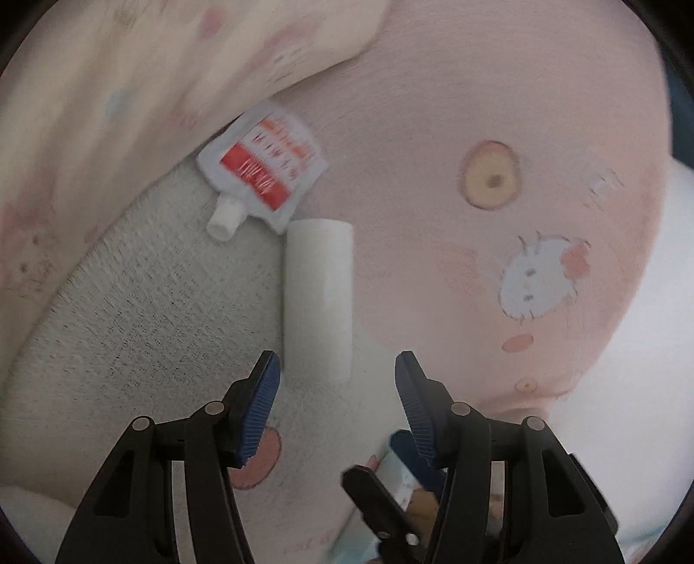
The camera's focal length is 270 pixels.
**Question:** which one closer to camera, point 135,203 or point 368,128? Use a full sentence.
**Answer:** Out of point 135,203 and point 368,128, closest to the camera is point 135,203.

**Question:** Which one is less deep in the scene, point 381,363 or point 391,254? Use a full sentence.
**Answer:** In this photo, of point 381,363 and point 391,254, the one closer to the camera is point 391,254.

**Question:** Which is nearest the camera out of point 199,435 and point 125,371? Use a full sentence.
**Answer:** Looking at point 199,435 and point 125,371, the camera sits closer to point 199,435.

